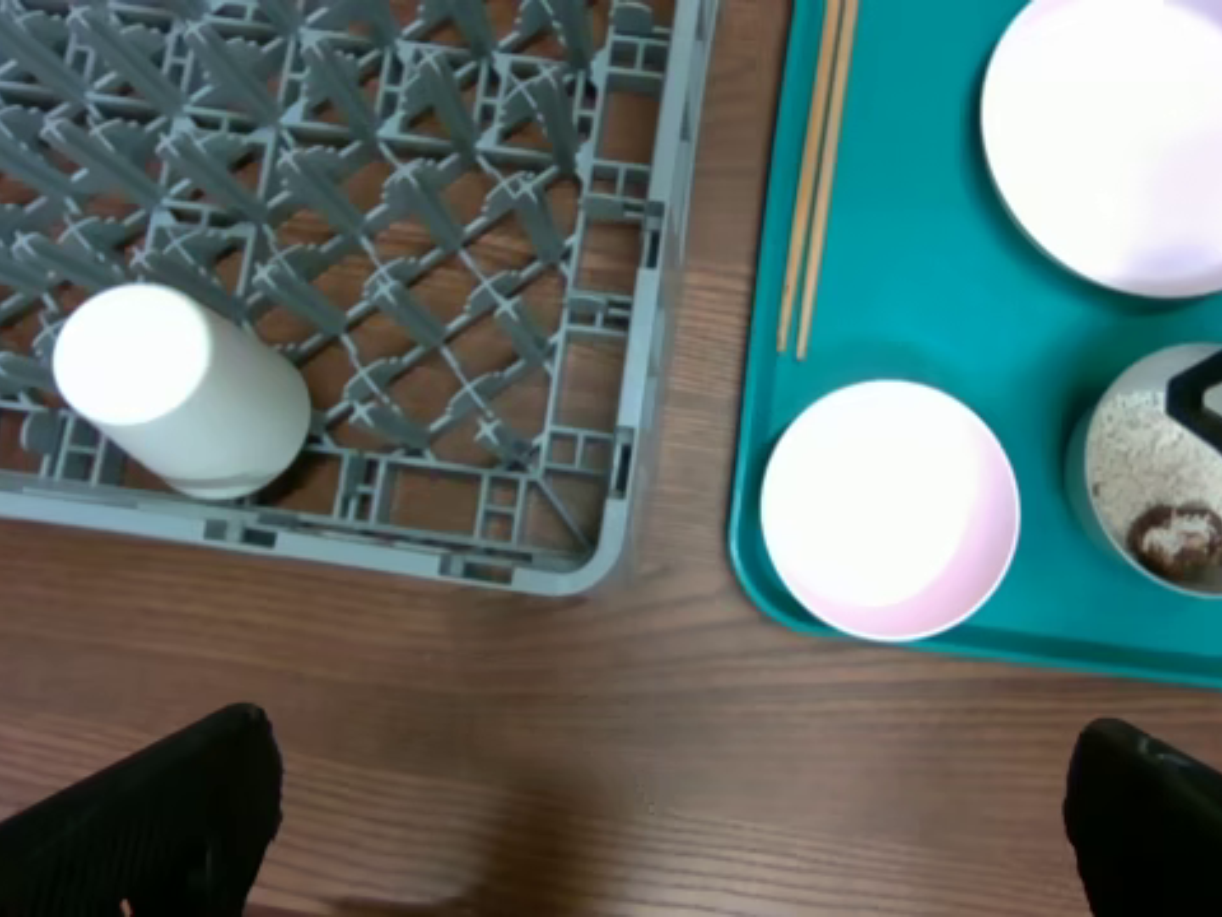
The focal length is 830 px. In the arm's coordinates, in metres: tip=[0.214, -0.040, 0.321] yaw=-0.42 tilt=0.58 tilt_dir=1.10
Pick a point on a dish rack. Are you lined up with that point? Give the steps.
Dish rack: pixel (395, 250)
Going straight down, the gripper lands at: (651, 607)
Error right in the picture ≈ -0.138 m
Error up in the picture ≈ 0.184 m
Picture right, in the arm's axes = (cos(yaw), sin(yaw)) = (cos(-0.42), sin(-0.42)) = (0.913, -0.408)
Picture up, in the arm's axes = (-sin(yaw), cos(yaw)) = (0.408, 0.913)
Move = error right · picture right + error up · picture up = -0.138 · (0.913, -0.408) + 0.184 · (0.408, 0.913) = (-0.051, 0.224) m
New position = tip + move = (0.214, -0.040) + (-0.051, 0.224) = (0.163, 0.184) m
Distance to move = √((-0.051)² + 0.224²) = 0.230 m
Lined up (within 0.02 m)? 0.230 ≥ 0.02, so no
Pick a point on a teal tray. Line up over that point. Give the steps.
Teal tray: pixel (955, 314)
Going straight down, the gripper lands at: (651, 607)
Error right in the picture ≈ 0.159 m
Error up in the picture ≈ 0.155 m
Picture right, in the arm's axes = (cos(yaw), sin(yaw)) = (cos(-0.42), sin(-0.42)) = (0.913, -0.408)
Picture up, in the arm's axes = (-sin(yaw), cos(yaw)) = (0.408, 0.913)
Move = error right · picture right + error up · picture up = 0.159 · (0.913, -0.408) + 0.155 · (0.408, 0.913) = (0.208, 0.077) m
New position = tip + move = (0.214, -0.040) + (0.208, 0.077) = (0.422, 0.037) m
Distance to move = √(0.208² + 0.077²) = 0.222 m
Lined up before the move (within 0.02 m)? 0.222 ≥ 0.02, so no
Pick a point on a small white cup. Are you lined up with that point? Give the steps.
Small white cup: pixel (184, 390)
Going straight down, the gripper lands at: (651, 607)
Error right in the picture ≈ -0.174 m
Error up in the picture ≈ 0.082 m
Picture right, in the arm's axes = (cos(yaw), sin(yaw)) = (cos(-0.42), sin(-0.42)) = (0.913, -0.408)
Picture up, in the arm's axes = (-sin(yaw), cos(yaw)) = (0.408, 0.913)
Move = error right · picture right + error up · picture up = -0.174 · (0.913, -0.408) + 0.082 · (0.408, 0.913) = (-0.125, 0.146) m
New position = tip + move = (0.214, -0.040) + (-0.125, 0.146) = (0.089, 0.106) m
Distance to move = √((-0.125)² + 0.146²) = 0.192 m
Lined up (within 0.02 m)? 0.192 ≥ 0.02, so no
